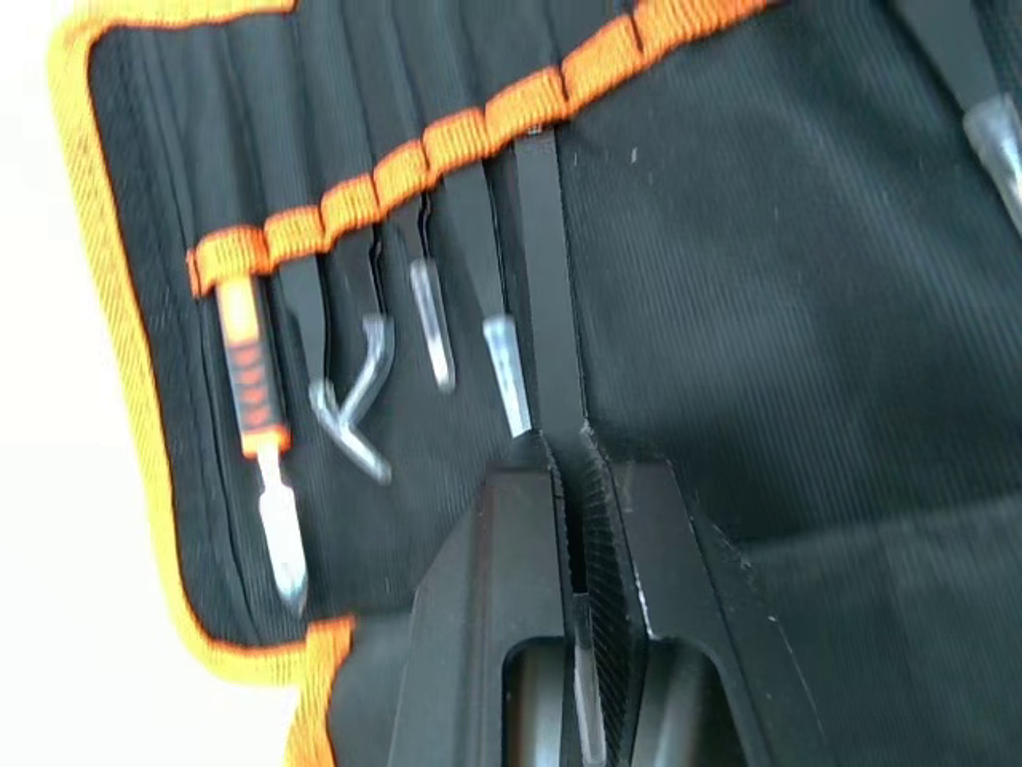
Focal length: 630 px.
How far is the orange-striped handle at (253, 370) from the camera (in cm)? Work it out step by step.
Real size ≈ 3.6 cm
Opposite edges: (237, 279), (266, 444)
Apparent size = √((266 − 237)² + (444 − 279)²) = 168 px
Distance = focal length × real size / apparent size = 630 × 3.6 / 168 = 13.5 cm
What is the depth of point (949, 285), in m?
0.08
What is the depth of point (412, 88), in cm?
12.6
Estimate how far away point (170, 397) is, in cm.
14.1
